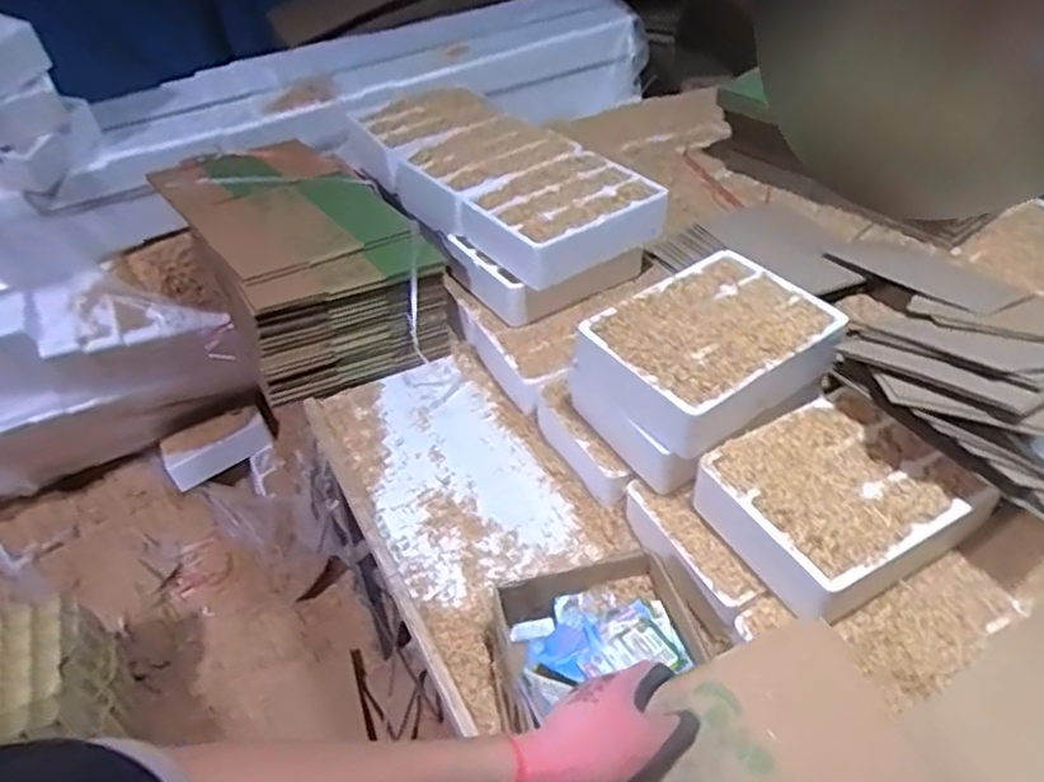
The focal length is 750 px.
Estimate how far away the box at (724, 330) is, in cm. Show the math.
Opposite edges: (623, 411), (814, 295)
Physical size: about 25.3 cm
Size in pixels = sqrt((814 - 623)^2 + (411 - 295)^2) = 223 px
Depth = focal length * physical size / size in pixels = 750 * 25.3 / 223 = 85.1 cm
